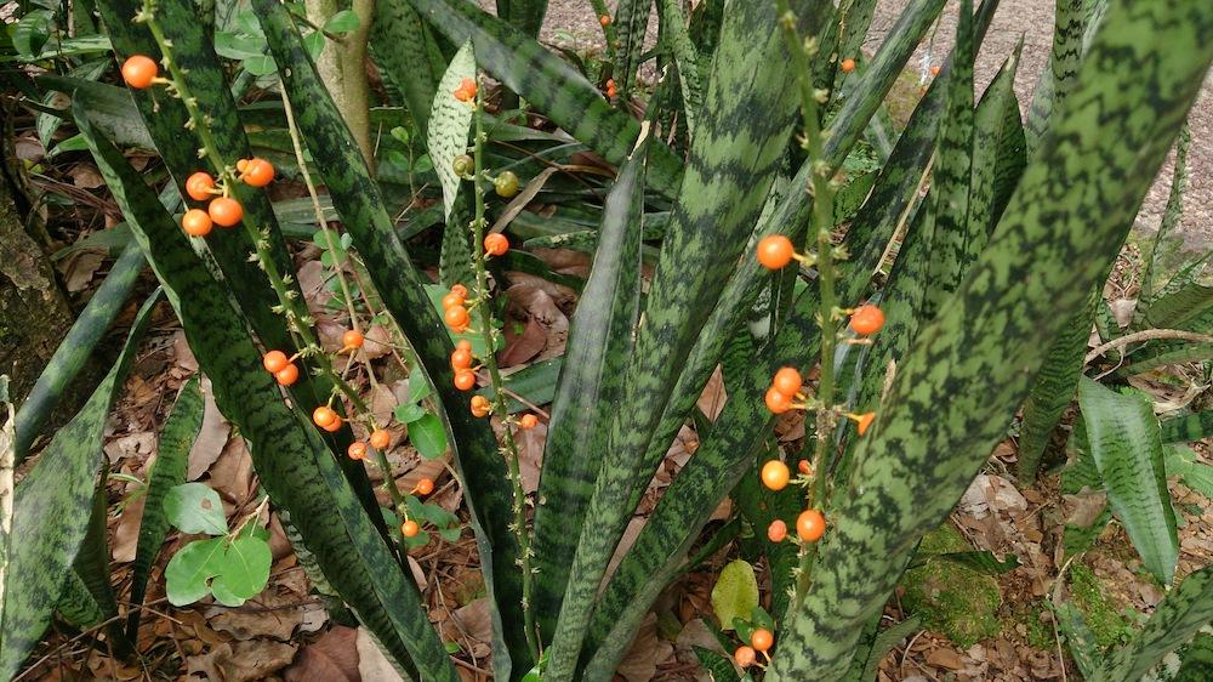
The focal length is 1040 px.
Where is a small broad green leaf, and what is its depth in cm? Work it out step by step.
Location: (451, 123)
Edges: (444, 216), (465, 43)
Size in pixels = √((465 − 444)² + (216 − 43)²) = 174 px
Real size ≈ 13.2 cm
Distance = focal length × real size / size in pixels = 1040 × 13.2 / 174 = 78.9 cm
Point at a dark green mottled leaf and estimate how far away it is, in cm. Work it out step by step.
Location: (1132, 470)
Edges: (1098, 382), (1168, 584)
Size in pixels = √((1168 − 1098)² + (584 − 382)²) = 214 px
Real size ≈ 19.7 cm
Distance = focal length × real size / size in pixels = 1040 × 19.7 / 214 = 95.7 cm
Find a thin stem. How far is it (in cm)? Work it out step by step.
Location: (496, 374)
Edges: (477, 92), (535, 655)
Size in pixels = √((535 − 477)² + (655 − 92)²) = 566 px
Real size ≈ 40.0 cm
Distance = focal length × real size / size in pixels = 1040 × 40.0 / 566 = 73.5 cm
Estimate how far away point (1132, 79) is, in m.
0.387
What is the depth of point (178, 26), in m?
0.642
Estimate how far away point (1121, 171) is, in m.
0.393
